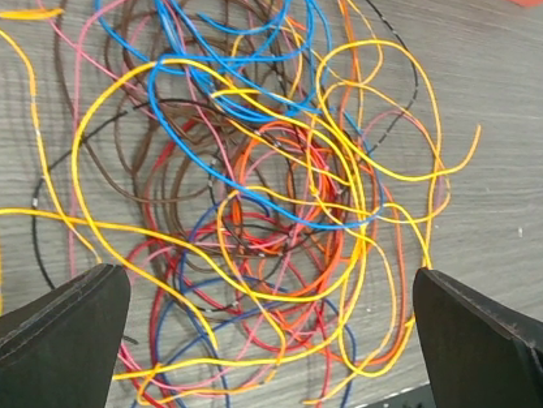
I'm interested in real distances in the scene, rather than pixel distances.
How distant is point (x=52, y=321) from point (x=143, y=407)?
0.16 meters
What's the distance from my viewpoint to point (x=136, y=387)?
0.23 meters
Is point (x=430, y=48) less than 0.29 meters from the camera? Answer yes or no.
No
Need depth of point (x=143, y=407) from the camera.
0.24 meters
